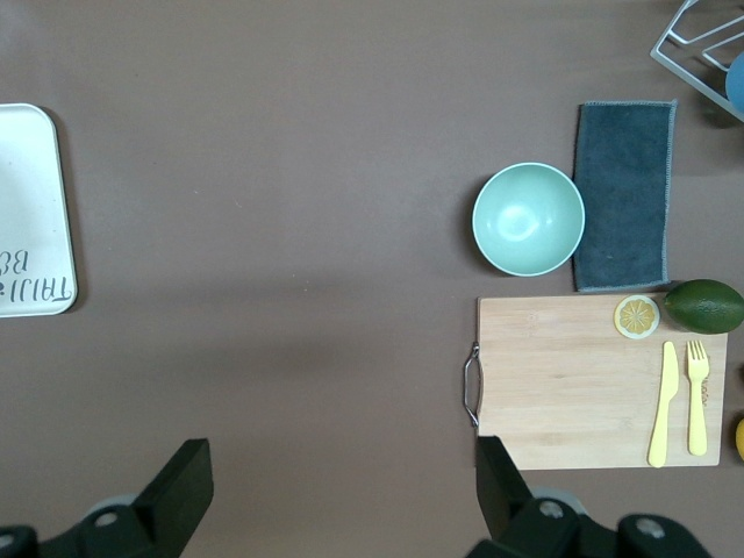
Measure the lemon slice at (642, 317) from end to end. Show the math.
True size ≈ 6.0 cm
Opposite edges: (614, 317), (659, 317)
Apparent size = 659 − 614 = 45 px
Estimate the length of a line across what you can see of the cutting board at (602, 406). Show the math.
True size ≈ 23.4 cm
Opposite edges: (600, 296), (604, 467)
Apparent size = √((604 − 600)² + (467 − 296)²) = 171 px
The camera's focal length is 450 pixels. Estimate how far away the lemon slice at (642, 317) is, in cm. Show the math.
Distance = focal length × true size ÷ apparent size = 450 × 6.0 ÷ 45 = 60.0 cm
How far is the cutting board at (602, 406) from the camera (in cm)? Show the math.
Distance = focal length × true size ÷ apparent size = 450 × 23.4 ÷ 171 = 61.6 cm
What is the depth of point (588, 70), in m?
0.561
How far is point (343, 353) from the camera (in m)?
0.599
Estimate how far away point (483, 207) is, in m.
0.556
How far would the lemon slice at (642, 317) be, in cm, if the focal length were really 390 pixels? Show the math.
Distance = focal length × true size ÷ apparent size = 390 × 6.0 ÷ 45 = 52.0 cm
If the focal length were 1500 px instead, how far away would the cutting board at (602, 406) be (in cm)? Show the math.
Distance = focal length × true size ÷ apparent size = 1500 × 23.4 ÷ 171 = 205.3 cm
